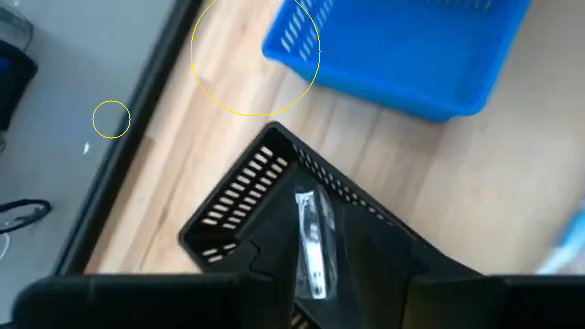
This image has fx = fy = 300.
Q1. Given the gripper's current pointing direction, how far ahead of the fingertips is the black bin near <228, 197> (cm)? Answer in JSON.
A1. {"result_cm": 10.3}

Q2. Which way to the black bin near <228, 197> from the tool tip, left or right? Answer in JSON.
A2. {"result": "left"}

